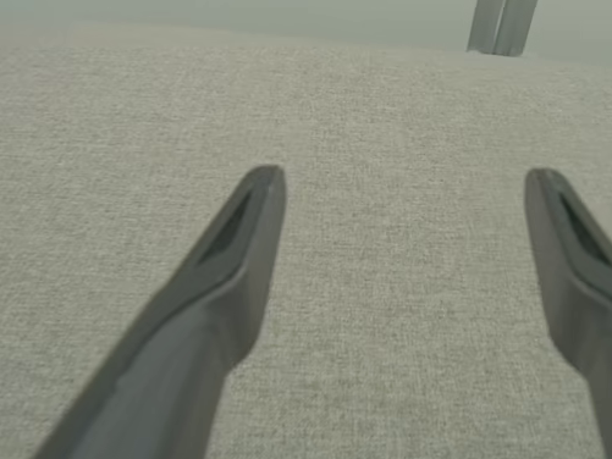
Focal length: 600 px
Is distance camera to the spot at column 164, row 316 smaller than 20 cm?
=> Yep
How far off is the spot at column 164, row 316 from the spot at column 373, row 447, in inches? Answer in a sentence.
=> As the crow flies, the spot at column 373, row 447 to the spot at column 164, row 316 is 5.3 in.
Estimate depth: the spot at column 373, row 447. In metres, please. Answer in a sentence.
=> The z-distance from the camera to the spot at column 373, row 447 is 0.193 m.
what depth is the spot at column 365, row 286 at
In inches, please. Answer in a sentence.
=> Looking through the camera, the spot at column 365, row 286 is about 9.3 in away.
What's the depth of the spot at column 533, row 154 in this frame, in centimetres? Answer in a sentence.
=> The depth of the spot at column 533, row 154 is 30.7 cm.
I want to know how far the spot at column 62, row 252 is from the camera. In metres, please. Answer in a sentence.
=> The depth of the spot at column 62, row 252 is 0.249 m.
